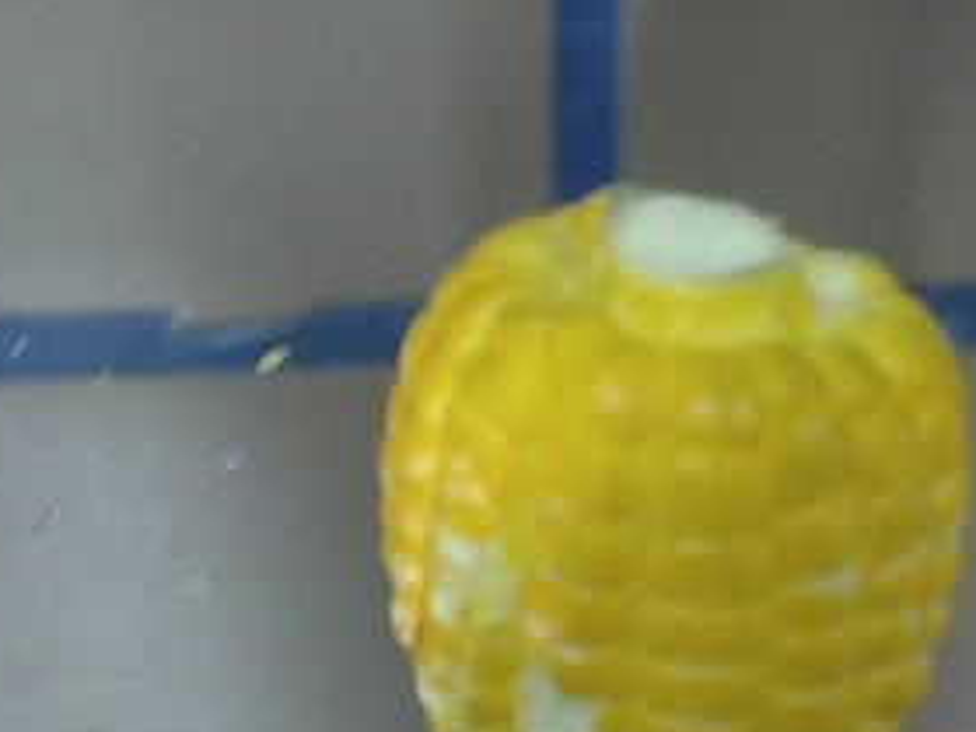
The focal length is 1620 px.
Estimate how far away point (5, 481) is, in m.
0.247
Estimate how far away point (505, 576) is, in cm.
12.4
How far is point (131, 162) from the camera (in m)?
0.234
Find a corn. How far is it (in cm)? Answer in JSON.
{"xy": [673, 443], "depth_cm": 12.0}
